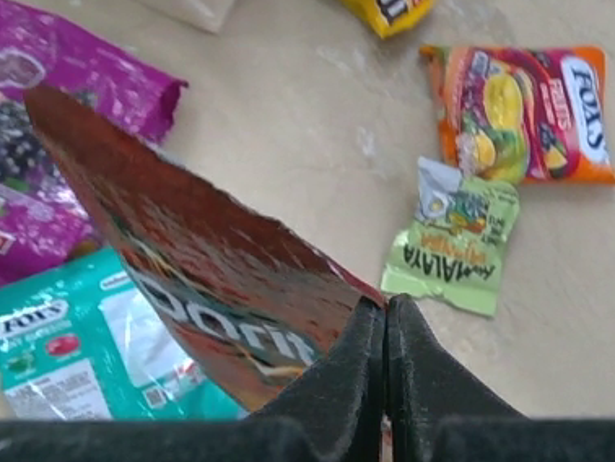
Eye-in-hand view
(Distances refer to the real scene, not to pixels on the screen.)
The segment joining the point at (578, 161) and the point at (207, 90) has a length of 287 millimetres.
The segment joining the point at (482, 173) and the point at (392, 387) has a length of 395 millimetres.
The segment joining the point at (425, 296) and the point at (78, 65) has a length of 280 millimetres.
